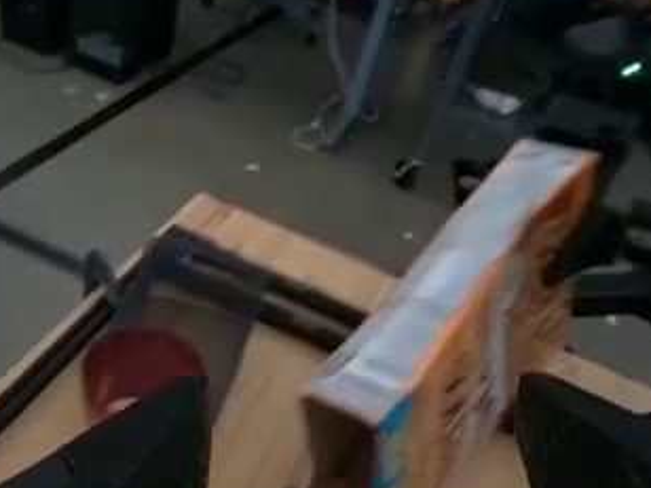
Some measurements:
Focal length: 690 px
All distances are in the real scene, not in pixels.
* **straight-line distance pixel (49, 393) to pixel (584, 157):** 52.0 cm.
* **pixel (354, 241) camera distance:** 258.5 cm.
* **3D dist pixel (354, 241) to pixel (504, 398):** 207.5 cm.
